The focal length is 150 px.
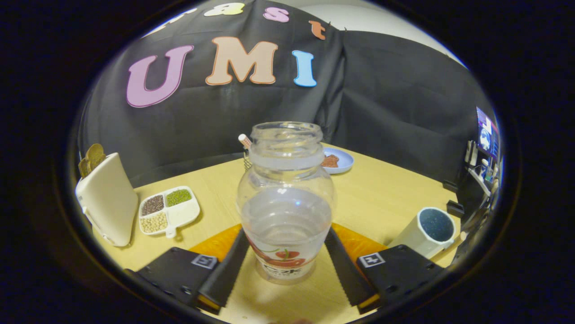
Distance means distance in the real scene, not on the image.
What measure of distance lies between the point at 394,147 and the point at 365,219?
0.919 metres

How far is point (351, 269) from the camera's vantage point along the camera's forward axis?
0.063 meters

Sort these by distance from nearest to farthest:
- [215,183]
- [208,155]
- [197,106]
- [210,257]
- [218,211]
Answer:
1. [210,257]
2. [218,211]
3. [215,183]
4. [197,106]
5. [208,155]

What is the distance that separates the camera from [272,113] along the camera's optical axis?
0.666 m

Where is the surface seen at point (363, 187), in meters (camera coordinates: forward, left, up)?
(0.352, -0.189, -0.059)

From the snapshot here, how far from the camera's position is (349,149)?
1128 mm

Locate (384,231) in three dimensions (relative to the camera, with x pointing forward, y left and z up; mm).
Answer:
(209, -174, -135)

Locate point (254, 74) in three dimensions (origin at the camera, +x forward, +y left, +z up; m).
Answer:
(0.513, 0.164, 0.477)

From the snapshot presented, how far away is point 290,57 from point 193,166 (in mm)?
789

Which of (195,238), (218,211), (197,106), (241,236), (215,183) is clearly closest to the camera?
(241,236)

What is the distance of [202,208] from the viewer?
244 mm

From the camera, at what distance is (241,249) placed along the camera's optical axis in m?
0.101

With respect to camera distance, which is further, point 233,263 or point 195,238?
point 195,238

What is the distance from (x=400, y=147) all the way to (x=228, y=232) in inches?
44.84

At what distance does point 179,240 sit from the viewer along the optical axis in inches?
6.19

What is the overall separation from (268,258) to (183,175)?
0.397 meters

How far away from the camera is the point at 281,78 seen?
0.613 m

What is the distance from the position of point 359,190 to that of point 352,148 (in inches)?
34.20

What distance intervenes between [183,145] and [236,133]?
234mm

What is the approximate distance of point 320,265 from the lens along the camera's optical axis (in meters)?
0.156

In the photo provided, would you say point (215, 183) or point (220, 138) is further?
point (220, 138)

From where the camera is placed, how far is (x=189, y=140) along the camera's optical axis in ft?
1.492

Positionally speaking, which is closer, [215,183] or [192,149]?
[215,183]
